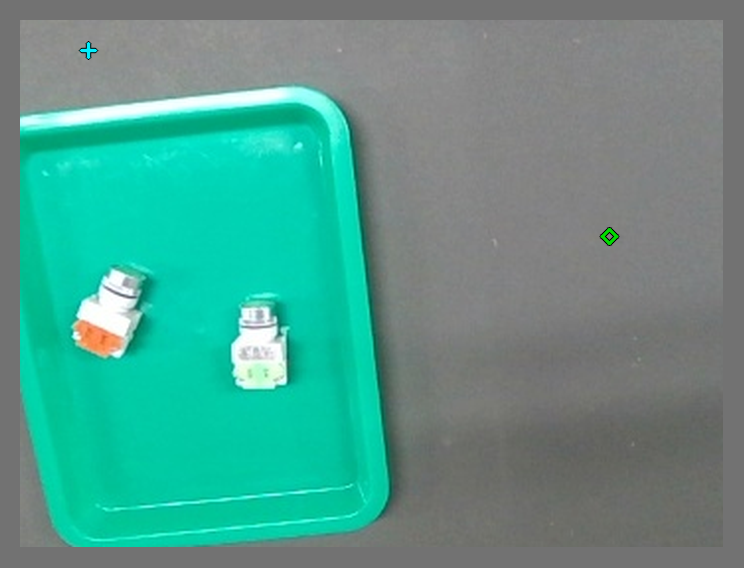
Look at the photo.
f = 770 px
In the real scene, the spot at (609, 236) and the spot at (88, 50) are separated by 15.7 inches, point to point.
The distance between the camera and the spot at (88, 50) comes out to 21.9 inches.
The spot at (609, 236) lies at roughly 22.4 inches from the camera.
